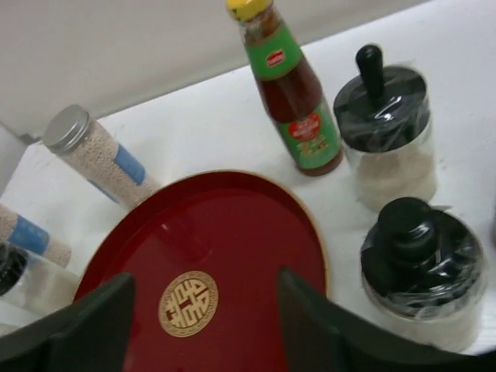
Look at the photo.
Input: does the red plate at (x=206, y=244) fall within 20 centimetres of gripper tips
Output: no
